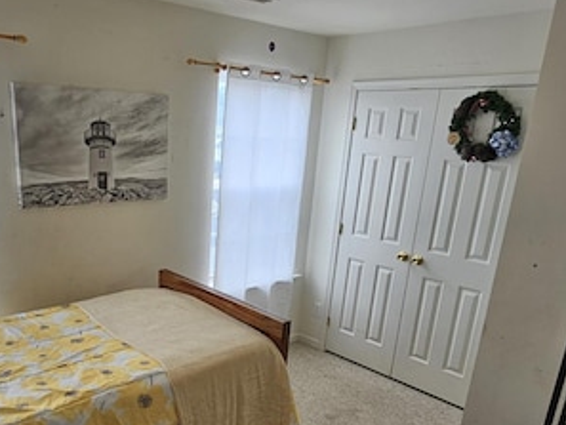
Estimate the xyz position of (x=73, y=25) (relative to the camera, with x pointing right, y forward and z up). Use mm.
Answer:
(-1116, 2530, 959)

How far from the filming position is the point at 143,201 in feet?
9.68

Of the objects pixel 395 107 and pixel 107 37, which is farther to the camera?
pixel 395 107

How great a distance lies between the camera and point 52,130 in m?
2.46

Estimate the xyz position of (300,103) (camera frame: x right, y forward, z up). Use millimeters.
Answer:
(77, 3769, 763)

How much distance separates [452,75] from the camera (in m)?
3.28

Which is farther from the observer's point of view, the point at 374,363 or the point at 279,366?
the point at 374,363

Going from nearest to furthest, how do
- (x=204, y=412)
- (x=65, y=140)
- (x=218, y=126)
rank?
(x=204, y=412), (x=65, y=140), (x=218, y=126)

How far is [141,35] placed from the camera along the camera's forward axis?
2848 mm

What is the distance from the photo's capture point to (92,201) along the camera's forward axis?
8.80 feet

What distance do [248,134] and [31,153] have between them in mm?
1502

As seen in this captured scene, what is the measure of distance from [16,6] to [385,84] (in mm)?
2333

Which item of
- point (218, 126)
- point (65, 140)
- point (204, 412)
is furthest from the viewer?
point (218, 126)

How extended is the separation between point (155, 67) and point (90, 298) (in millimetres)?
1431

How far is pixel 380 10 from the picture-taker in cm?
301

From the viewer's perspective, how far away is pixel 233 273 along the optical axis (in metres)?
3.54

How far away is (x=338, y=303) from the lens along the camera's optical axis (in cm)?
388

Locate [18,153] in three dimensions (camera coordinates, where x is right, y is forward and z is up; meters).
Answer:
(-1.36, 2.34, 0.30)

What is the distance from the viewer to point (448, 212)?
10.8ft

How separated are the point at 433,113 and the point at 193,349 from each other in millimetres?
2216

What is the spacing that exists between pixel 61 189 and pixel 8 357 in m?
1.01

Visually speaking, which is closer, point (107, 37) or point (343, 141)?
point (107, 37)

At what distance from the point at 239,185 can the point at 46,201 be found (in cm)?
137
